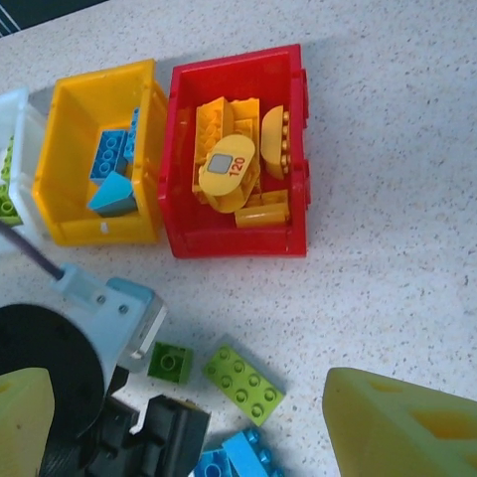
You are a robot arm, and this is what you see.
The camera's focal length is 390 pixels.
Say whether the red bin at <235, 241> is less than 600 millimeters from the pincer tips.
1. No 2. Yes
2
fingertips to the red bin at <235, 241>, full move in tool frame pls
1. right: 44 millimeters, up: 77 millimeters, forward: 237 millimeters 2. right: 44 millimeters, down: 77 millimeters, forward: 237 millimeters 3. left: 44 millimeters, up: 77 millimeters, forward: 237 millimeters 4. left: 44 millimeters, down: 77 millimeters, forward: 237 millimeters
2
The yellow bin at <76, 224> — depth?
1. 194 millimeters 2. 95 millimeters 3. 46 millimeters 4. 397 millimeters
4
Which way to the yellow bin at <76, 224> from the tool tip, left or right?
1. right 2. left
2
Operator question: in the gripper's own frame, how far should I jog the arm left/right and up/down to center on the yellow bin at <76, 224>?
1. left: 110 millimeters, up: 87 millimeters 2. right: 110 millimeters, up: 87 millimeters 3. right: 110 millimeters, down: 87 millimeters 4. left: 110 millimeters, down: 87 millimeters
4
